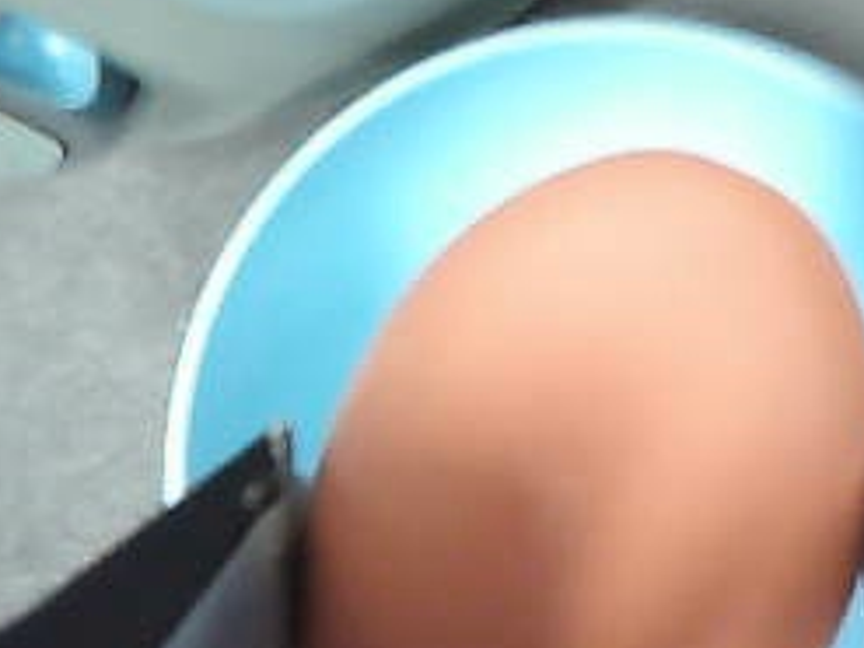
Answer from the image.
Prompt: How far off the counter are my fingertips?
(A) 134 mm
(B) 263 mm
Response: A

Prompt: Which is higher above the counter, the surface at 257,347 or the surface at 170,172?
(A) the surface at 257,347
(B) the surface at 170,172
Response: A

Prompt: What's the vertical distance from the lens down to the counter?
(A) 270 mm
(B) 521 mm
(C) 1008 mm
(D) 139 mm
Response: A

